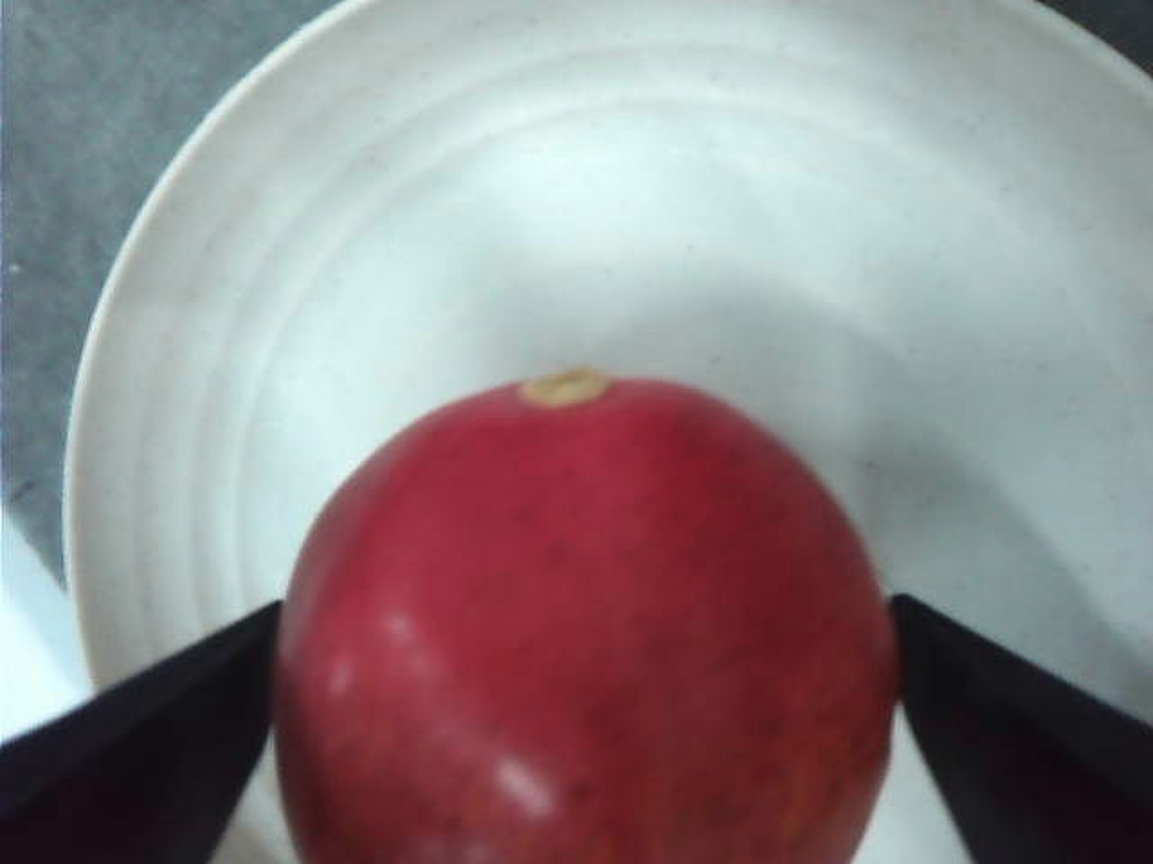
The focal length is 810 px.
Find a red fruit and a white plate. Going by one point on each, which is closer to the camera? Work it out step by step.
Red fruit: pixel (586, 634), depth ≈ 7.6 cm
White plate: pixel (854, 216), depth ≈ 12.7 cm
Compare the depths: 7.6 < 12.7
Closer: red fruit
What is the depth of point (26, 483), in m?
0.186
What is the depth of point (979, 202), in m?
0.121
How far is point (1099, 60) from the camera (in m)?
0.099
